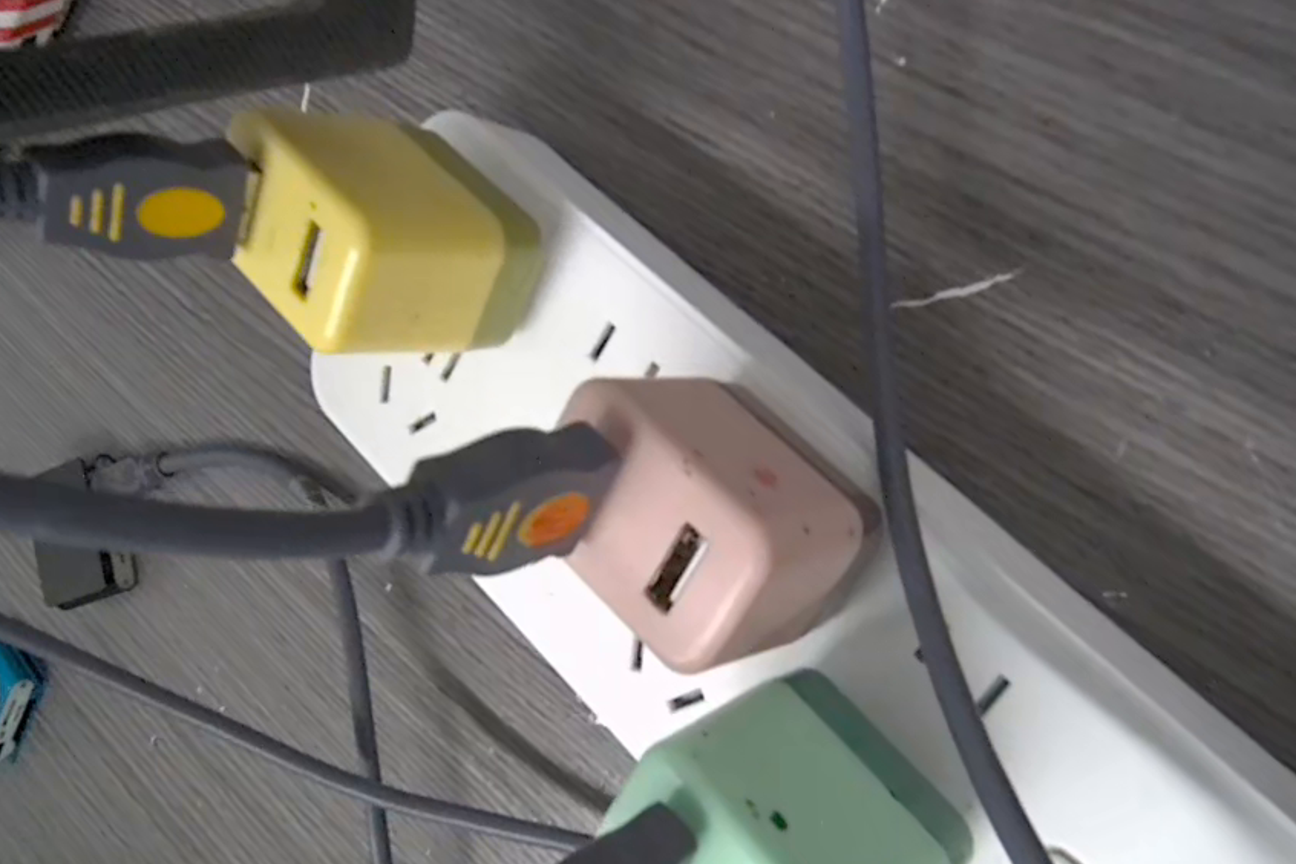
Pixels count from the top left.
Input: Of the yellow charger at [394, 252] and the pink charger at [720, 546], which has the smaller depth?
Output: The pink charger.
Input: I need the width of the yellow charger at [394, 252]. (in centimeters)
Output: 5.1 cm.
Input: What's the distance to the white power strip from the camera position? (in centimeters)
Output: 15.4 cm.
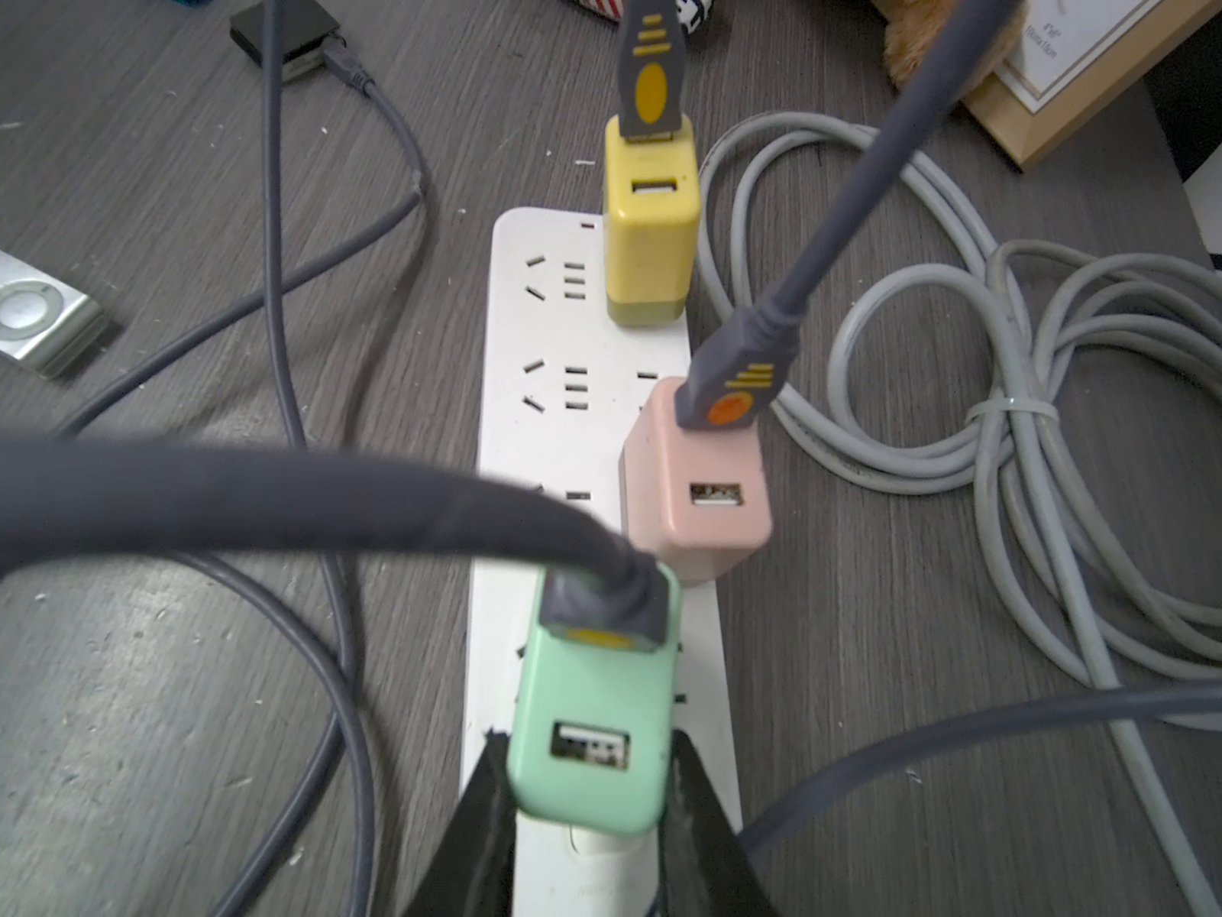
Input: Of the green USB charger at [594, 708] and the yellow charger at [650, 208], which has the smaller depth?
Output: The green USB charger.
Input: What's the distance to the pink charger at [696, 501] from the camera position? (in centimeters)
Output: 11.8 cm.
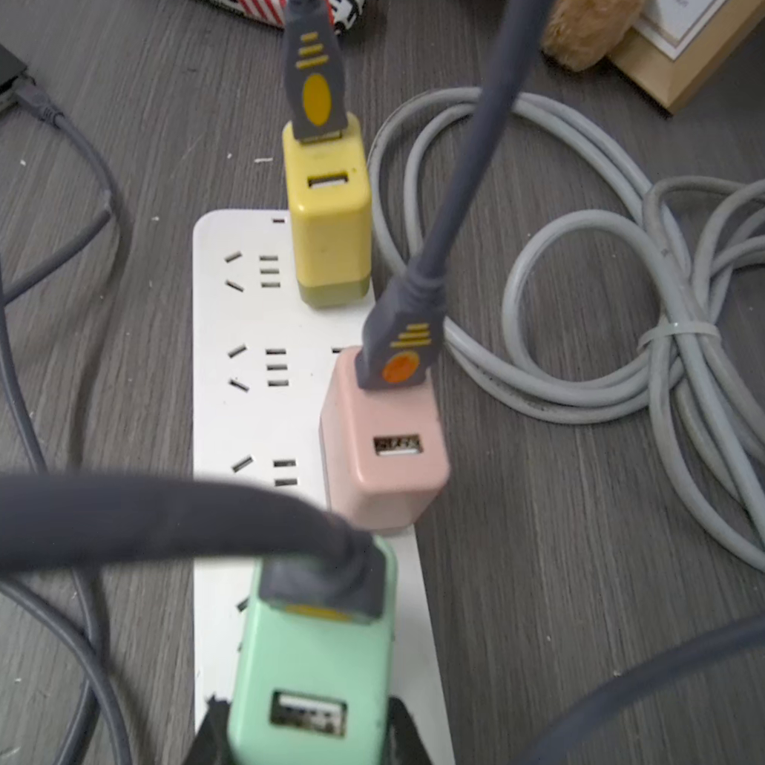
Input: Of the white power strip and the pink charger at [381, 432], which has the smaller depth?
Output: The pink charger.
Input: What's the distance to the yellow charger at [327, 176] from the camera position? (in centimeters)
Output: 15.8 cm.
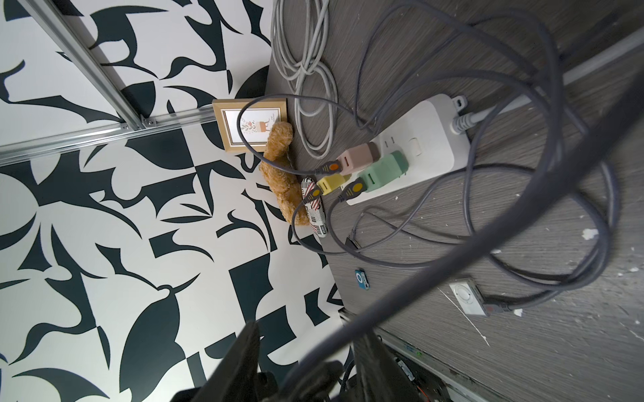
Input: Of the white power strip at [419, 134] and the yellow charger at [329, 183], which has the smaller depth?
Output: The white power strip.
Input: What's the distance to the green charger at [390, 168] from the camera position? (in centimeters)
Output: 25.5 cm.
